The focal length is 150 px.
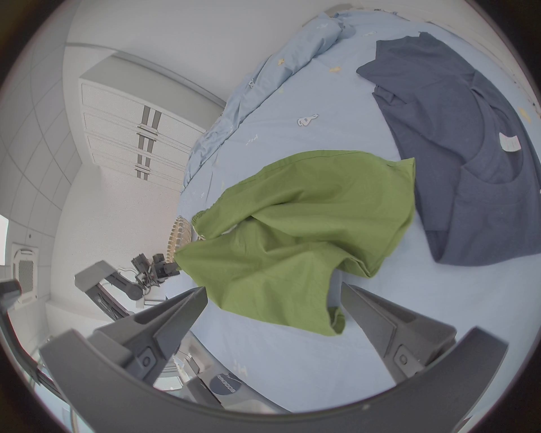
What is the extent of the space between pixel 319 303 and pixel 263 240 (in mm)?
128

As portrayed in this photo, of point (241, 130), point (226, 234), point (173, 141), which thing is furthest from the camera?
point (173, 141)

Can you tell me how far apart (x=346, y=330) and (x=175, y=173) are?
231.7 centimetres

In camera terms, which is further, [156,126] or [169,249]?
[156,126]

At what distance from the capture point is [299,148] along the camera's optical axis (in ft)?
0.92

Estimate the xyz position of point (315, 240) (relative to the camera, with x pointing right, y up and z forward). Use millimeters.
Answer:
(56, -28, 173)

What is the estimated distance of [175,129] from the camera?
114.2 cm

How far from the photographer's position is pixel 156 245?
2.31 meters

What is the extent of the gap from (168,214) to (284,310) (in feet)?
9.48

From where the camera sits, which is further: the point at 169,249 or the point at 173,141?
the point at 173,141

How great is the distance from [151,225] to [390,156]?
3.05m

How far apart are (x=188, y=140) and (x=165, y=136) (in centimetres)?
25.5

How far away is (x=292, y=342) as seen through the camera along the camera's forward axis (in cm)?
17.9

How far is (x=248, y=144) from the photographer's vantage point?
1.514ft

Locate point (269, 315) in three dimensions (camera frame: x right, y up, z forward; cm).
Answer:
(0.0, -14.4, 19.0)

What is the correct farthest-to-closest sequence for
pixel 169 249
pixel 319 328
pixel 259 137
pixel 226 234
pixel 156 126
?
1. pixel 156 126
2. pixel 169 249
3. pixel 259 137
4. pixel 226 234
5. pixel 319 328

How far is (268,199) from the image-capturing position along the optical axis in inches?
9.01

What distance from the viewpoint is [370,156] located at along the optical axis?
0.531 feet

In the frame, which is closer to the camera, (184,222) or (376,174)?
(376,174)

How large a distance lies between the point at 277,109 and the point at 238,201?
1.136ft

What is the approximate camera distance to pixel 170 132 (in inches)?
45.97

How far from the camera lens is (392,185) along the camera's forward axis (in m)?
0.13

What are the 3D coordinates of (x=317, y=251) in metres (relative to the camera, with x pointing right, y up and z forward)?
(0.051, -0.037, 0.147)
